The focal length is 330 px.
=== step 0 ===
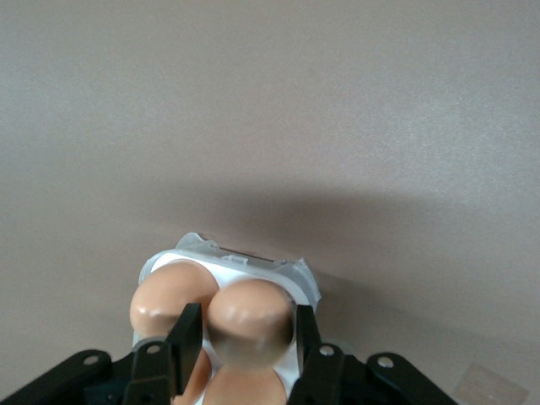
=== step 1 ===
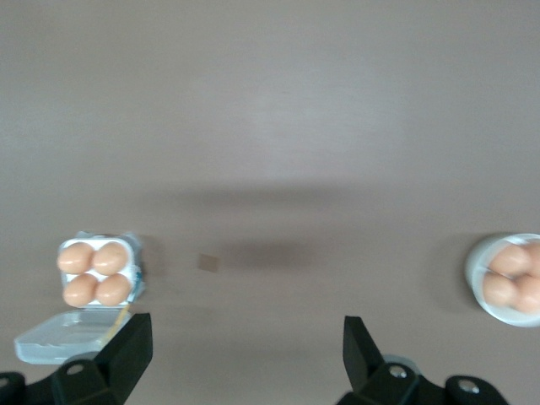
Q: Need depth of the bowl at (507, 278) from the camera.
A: 41.6 centimeters
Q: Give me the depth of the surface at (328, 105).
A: 43.2 centimeters
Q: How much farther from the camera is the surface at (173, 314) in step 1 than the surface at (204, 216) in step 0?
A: 27.9 centimeters
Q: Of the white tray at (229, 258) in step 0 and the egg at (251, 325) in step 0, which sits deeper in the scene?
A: the white tray
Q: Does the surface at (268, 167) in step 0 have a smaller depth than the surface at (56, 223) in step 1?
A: yes
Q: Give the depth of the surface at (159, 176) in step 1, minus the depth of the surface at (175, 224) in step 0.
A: 24.1 centimeters
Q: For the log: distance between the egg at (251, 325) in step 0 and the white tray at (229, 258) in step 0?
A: 4.6 centimeters
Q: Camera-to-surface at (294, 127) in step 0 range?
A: 19.1 centimeters
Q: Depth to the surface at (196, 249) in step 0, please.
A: 19.3 centimeters
